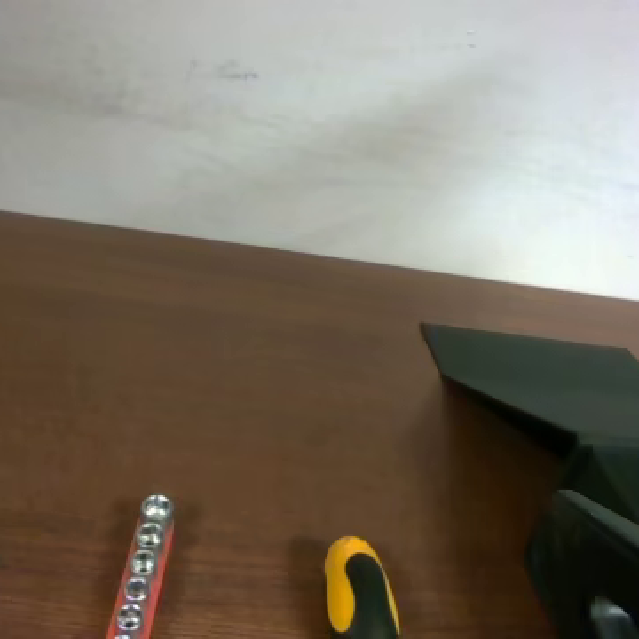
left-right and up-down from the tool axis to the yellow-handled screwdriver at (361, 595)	0.04 meters right and 0.14 meters down.
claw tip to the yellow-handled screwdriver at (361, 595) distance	0.17 meters.
